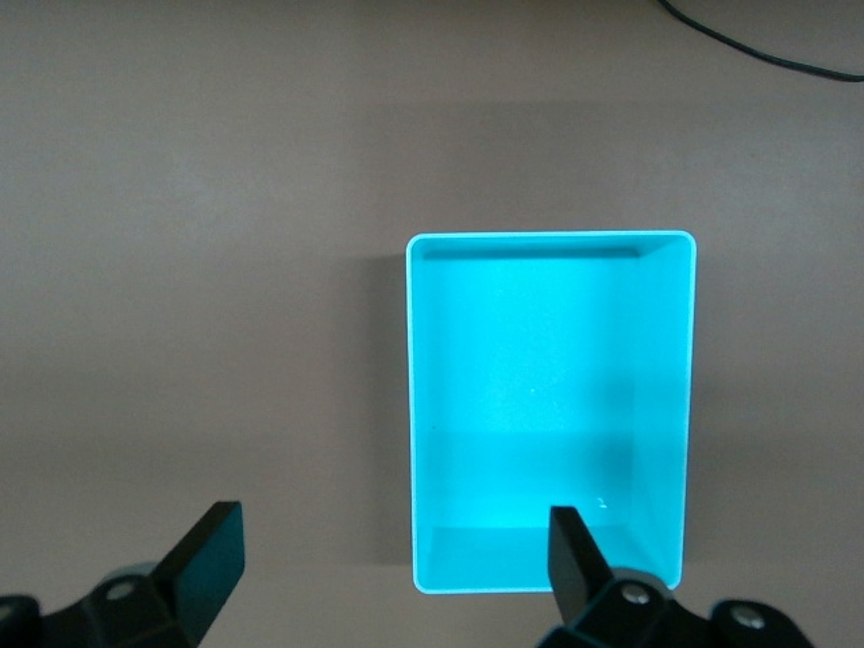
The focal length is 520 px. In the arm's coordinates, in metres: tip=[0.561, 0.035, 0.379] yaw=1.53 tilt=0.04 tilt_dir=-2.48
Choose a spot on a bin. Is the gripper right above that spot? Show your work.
Bin: at (682, 405)
Going straight down, the gripper lands at: (430, 352)
Error right in the picture: about 0.220 m
Error up in the picture: about -0.037 m
Picture right, in the arm's axes = (cos(yaw), sin(yaw)) = (cos(1.53), sin(1.53)) = (0.041, 0.999)
Picture up, in the arm's axes = (-sin(yaw), cos(yaw)) = (-0.999, 0.041)
Move = error right * picture right + error up * picture up = 0.220 * (0.041, 0.999) + (-0.037) * (-0.999, 0.041) = (0.046, 0.218) m
New position = tip + move = (0.561, 0.035) + (0.046, 0.218) = (0.607, 0.253) m
Distance to move = sqrt(0.046^2 + 0.218^2) = 0.223 m
Lined up (within 0.02 m)? 0.223 >= 0.02, so no
